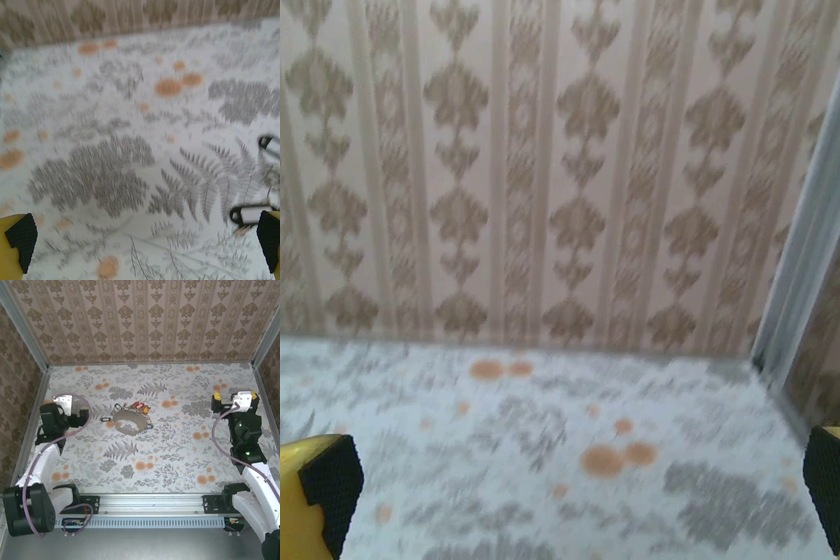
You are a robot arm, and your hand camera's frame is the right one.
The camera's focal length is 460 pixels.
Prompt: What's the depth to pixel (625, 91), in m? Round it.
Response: ~0.49 m

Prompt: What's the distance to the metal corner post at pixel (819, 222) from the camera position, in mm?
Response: ~527 mm

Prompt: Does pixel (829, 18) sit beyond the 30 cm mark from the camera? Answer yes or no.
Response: Yes

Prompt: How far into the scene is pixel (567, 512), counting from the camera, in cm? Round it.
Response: ~38 cm

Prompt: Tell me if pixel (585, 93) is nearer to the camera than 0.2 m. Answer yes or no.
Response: No

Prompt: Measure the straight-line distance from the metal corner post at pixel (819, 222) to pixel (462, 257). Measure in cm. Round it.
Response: ~43 cm

